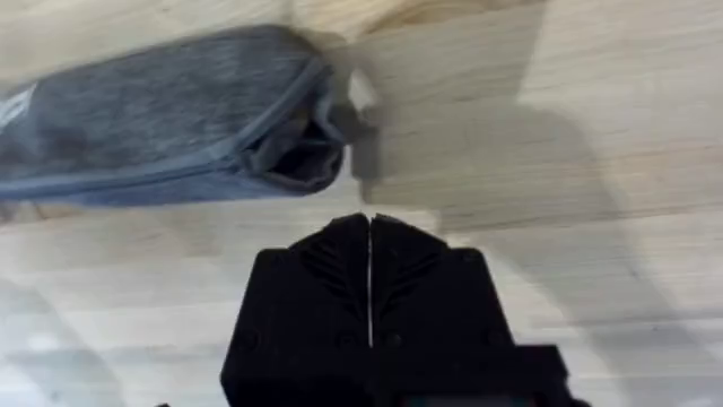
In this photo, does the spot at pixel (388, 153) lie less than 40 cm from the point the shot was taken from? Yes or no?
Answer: yes
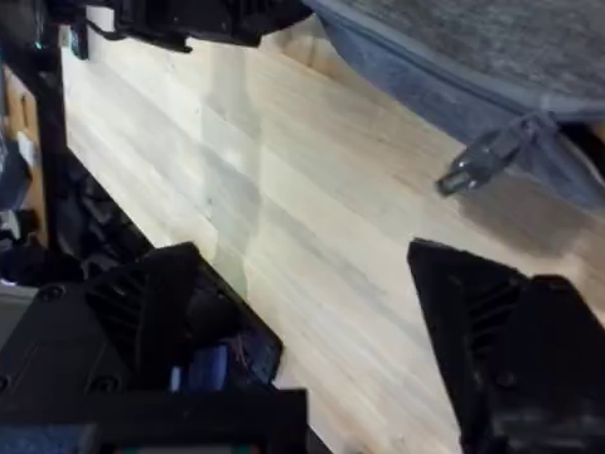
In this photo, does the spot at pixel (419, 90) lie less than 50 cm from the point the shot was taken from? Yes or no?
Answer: yes
